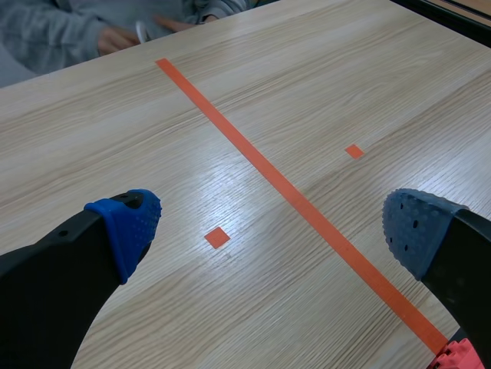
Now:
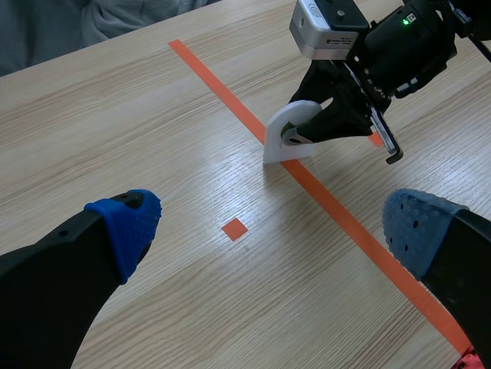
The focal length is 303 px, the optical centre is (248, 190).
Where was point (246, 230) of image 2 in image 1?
[228, 238]
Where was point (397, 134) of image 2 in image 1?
[372, 146]
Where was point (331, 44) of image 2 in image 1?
moved
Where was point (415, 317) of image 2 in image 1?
[391, 320]
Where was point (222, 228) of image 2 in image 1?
[205, 237]
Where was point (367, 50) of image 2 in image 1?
moved
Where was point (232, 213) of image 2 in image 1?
[215, 222]
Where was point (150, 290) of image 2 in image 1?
[133, 298]
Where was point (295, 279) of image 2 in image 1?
[276, 285]
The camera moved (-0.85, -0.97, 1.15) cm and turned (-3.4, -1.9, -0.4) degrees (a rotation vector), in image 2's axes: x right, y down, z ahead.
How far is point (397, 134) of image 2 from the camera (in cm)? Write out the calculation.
Same point in image 1: (372, 146)
Lens distortion: small
With the camera's turn undone = (372, 146) rotated by (3.4, 1.9, 0.4) degrees = (386, 128)
Shift in x = 386 − 397 = -11 px
Pixels from centre = 386 − 248 = 138 px
Depth = (focal length × move right − pixels from centre × move ahead) / shift = (303 × (-0.85) − 138 × 1.15) / (-11) = (-257.55 − 158.7) / (-11) = -416.25 / (-11) = 37.8 cm
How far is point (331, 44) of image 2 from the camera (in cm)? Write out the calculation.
Same point in image 1: it moved, so can't triangulate
Depth ≈ 23.5 cm
